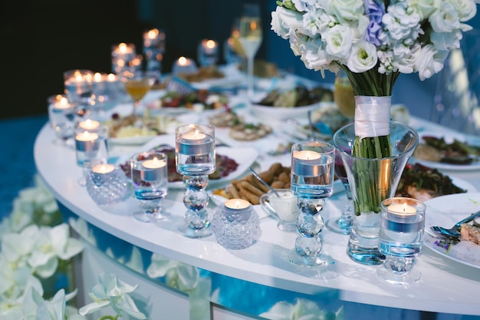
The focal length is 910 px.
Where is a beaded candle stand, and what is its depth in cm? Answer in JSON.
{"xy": [195, 175], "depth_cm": 164.1}
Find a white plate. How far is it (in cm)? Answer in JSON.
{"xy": [228, 151], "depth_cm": 205.6}
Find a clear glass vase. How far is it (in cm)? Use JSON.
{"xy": [373, 186], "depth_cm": 154.6}
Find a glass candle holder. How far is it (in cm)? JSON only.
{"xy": [311, 198], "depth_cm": 151.3}
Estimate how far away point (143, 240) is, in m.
1.666
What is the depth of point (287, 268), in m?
1.548
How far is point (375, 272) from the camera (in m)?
1.530
